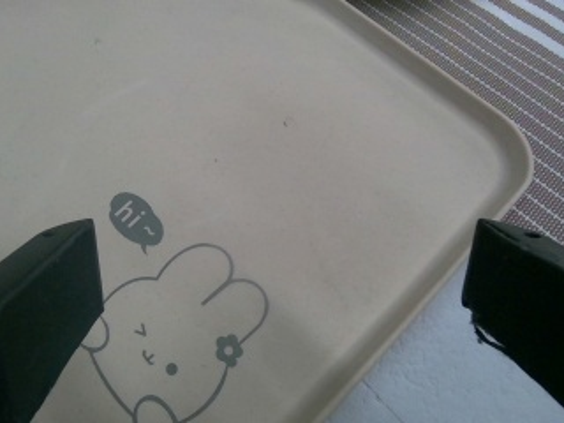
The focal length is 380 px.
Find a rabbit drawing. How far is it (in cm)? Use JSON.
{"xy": [173, 335], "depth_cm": 15.7}
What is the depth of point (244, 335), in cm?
15.9
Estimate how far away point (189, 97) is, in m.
0.21
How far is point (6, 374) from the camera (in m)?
0.06
